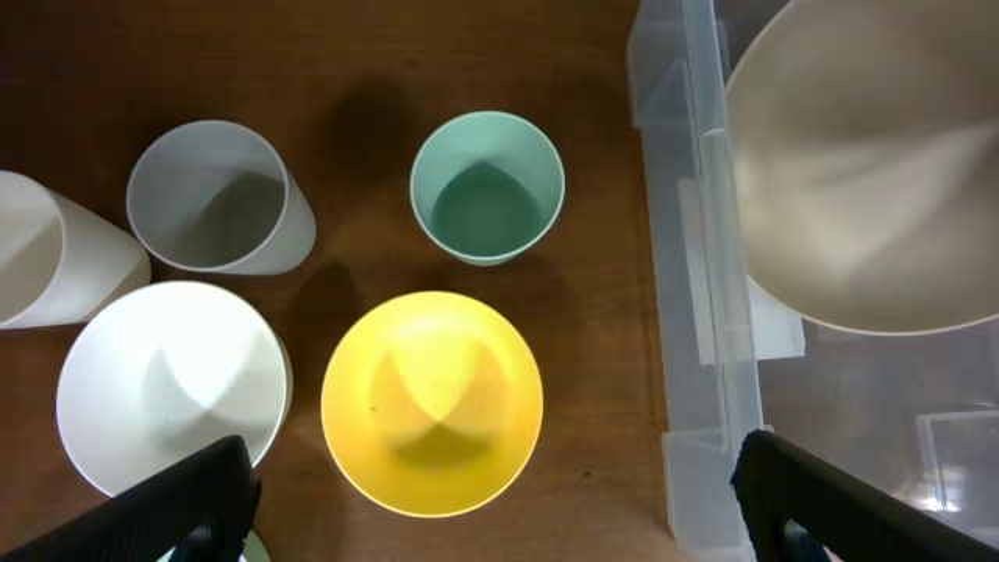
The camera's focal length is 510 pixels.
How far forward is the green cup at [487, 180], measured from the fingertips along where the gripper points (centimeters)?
25.4
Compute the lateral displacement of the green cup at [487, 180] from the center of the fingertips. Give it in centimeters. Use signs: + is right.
-0.8
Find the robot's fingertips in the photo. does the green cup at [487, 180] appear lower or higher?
higher
